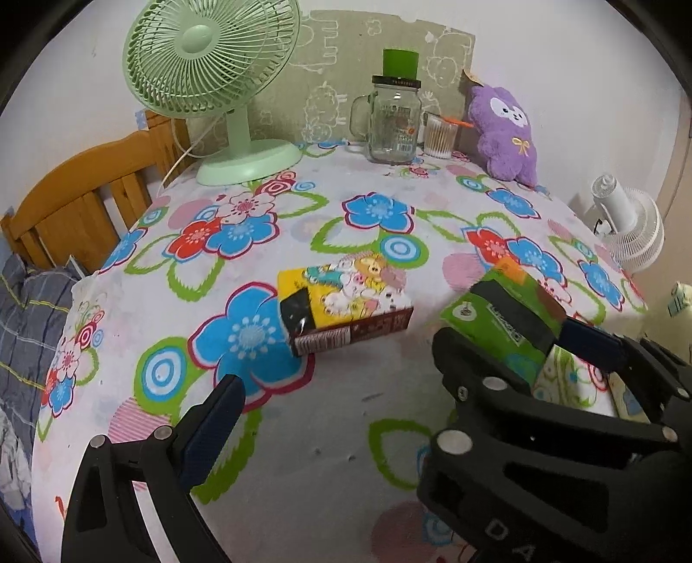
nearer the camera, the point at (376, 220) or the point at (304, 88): point at (376, 220)
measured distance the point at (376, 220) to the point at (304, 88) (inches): 13.7
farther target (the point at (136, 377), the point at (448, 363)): point at (136, 377)
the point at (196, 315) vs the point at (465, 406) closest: point at (465, 406)
